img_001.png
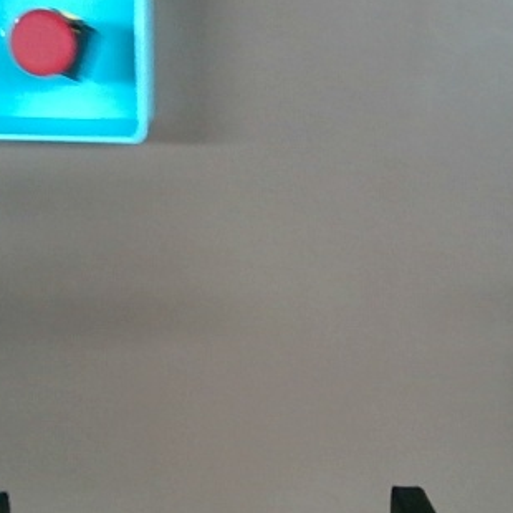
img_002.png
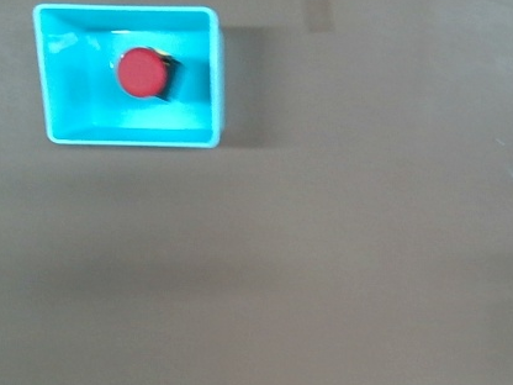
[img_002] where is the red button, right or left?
left

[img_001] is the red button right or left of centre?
left

